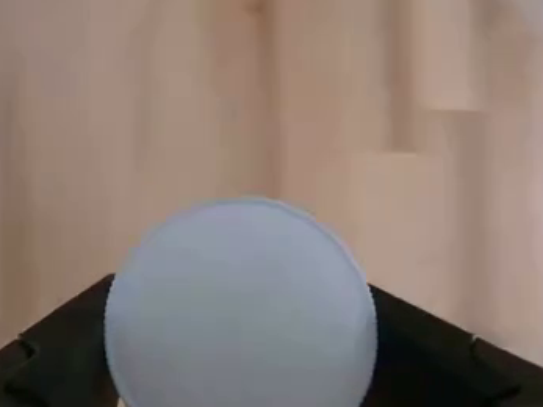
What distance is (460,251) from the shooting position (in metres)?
0.321

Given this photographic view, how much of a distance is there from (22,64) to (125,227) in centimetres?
9.0

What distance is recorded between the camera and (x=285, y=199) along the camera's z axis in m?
0.272

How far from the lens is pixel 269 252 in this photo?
84 mm

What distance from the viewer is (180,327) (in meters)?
0.078

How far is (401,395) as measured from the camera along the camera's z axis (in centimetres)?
8.3

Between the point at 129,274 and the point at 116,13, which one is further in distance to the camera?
the point at 116,13

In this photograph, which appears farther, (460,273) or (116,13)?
(460,273)

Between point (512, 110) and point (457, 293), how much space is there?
4.77 inches

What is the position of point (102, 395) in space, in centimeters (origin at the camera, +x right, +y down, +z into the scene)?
(-2.7, 3.1, 7.9)

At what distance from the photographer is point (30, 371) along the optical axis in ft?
0.196

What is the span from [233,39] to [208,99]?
35 millimetres

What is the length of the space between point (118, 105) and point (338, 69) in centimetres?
12.5

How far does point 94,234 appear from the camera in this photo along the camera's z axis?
229 mm

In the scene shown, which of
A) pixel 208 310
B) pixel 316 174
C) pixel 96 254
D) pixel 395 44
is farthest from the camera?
pixel 395 44

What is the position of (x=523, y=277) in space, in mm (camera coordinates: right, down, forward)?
(152, 46, 340)

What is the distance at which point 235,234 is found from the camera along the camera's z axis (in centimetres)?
8.4

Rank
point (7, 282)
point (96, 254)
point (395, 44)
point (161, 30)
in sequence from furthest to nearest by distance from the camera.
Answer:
point (395, 44) → point (161, 30) → point (96, 254) → point (7, 282)

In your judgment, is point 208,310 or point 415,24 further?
point 415,24

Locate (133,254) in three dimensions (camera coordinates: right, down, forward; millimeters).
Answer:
(-23, 9, 83)

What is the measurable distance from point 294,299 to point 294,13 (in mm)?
233

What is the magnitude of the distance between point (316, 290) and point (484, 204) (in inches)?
10.78

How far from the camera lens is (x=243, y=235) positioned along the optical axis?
84 millimetres
